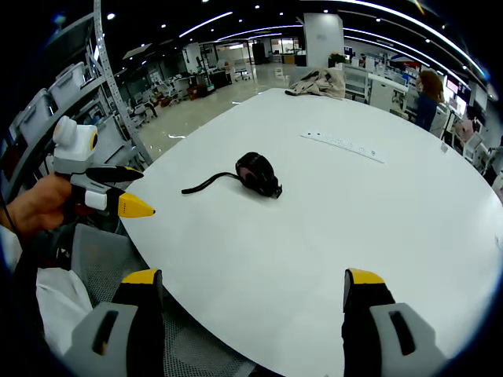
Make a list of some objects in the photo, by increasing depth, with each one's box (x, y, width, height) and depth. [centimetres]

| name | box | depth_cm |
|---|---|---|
| black tape measure | [182, 152, 100, 46] | 33.2 |
| white ruler | [300, 130, 85, 33] | 51.7 |
| white office chair | [343, 64, 26, 39] | 200.7 |
| white office chair | [127, 104, 25, 22] | 338.2 |
| white office chair | [167, 84, 15, 23] | 417.5 |
| white office chair | [234, 59, 16, 22] | 488.2 |

